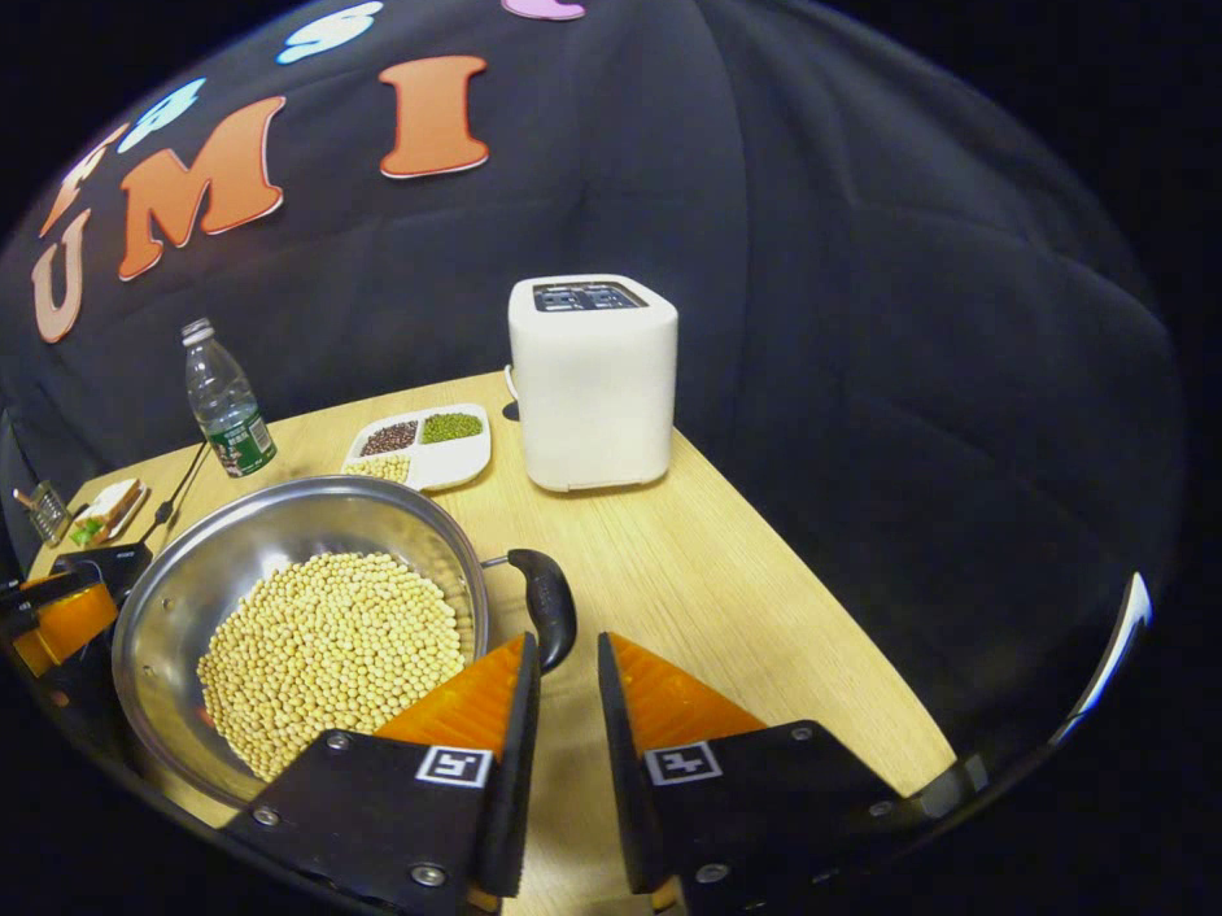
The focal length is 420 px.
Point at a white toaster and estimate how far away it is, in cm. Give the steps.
Position in the image: (592, 382)
Opposite edges: (510, 384), (676, 384)
Apparent span = 676 − 510 = 166 px
True span ≈ 10.8 cm
Distance = focal length × true span ÷ apparent span = 420 × 10.8 ÷ 166 = 27.3 cm
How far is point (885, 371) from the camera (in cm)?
42.2
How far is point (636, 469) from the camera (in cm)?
29.1
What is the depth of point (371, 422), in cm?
46.2
